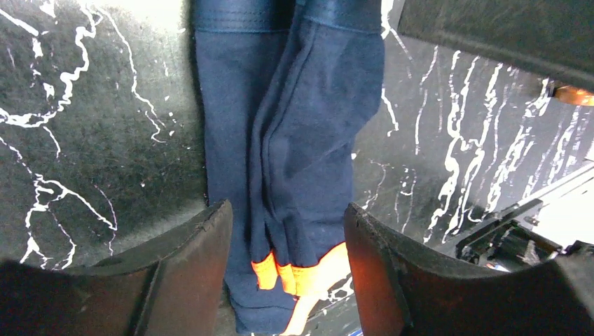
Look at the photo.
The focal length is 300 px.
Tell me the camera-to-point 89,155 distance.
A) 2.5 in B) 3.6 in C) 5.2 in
C
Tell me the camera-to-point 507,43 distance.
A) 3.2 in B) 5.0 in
A
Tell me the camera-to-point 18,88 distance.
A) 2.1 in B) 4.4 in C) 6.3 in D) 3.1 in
B
